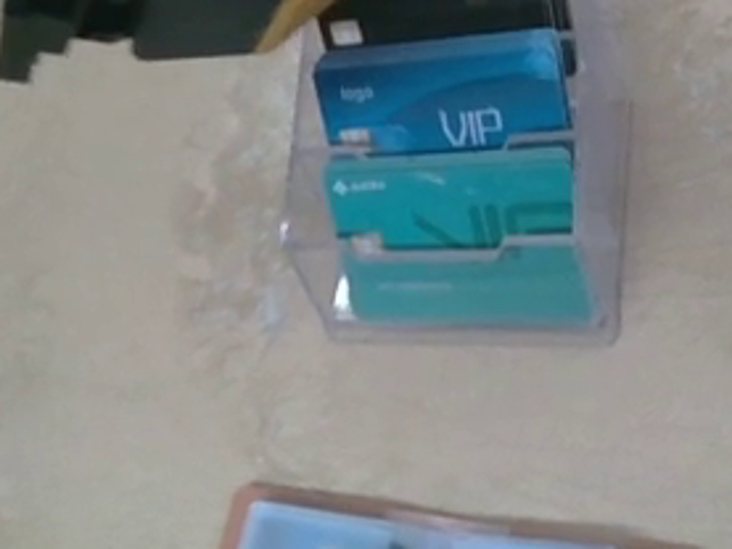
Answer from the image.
Work out how far point 624,164 is from the camera's viewpoint.
Answer:
35.7 centimeters.
Do you think point 463,48 or point 6,399 is closer to the camera?
Answer:
Point 463,48.
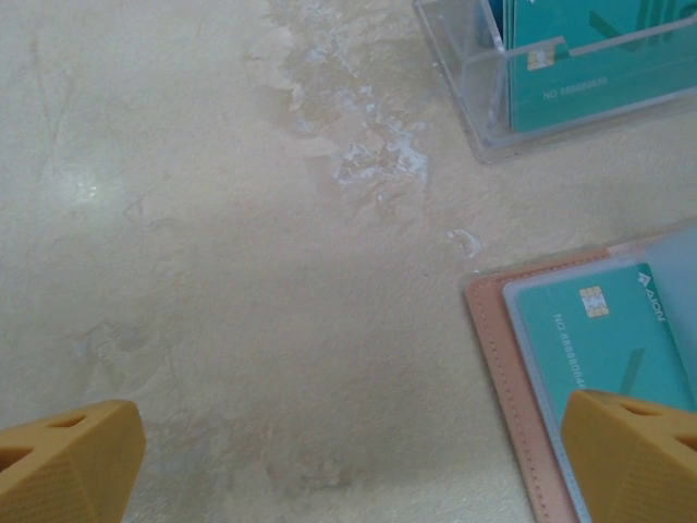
Work out how far point 24,473 is from the camera's viewpoint.
Answer:
6.3 centimeters.
Do you think point 577,154 or point 582,503 is closer to the camera?
Answer:
Point 582,503.
